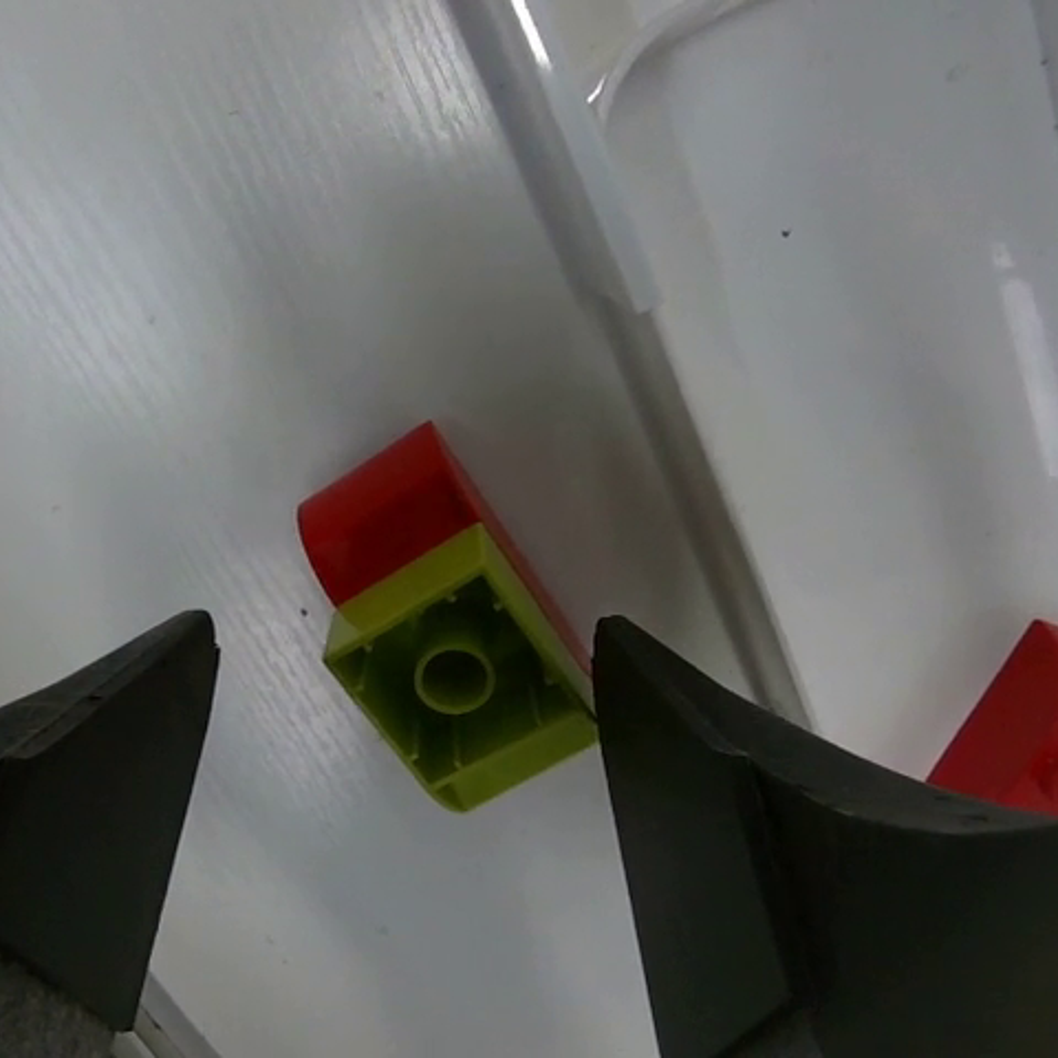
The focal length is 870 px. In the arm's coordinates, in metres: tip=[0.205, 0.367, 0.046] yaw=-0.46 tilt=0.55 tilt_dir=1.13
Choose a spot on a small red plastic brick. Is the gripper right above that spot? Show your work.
Small red plastic brick: pixel (1039, 743)
Going straight down, the gripper lands at: (399, 633)
Error right in the image ≈ 0.122 m
Error up in the image ≈ -0.028 m
Image right, in the arm's axes = (cos(yaw), sin(yaw)) = (cos(-0.46), sin(-0.46)) = (0.896, -0.444)
Image up, in the arm's axes = (-sin(yaw), cos(yaw)) = (0.444, 0.896)
Move = error right × image right + error up × image up = 0.122 × (0.896, -0.444) + (-0.028) × (0.444, 0.896) = (0.097, -0.079) m
Target = tip + move = (0.205, 0.367) + (0.097, -0.079) = (0.302, 0.288) m
Length of the move = √(0.097² + (-0.079)²) = 0.125 m
Lined up (within 0.02 m)? 0.125 ≥ 0.02, so no
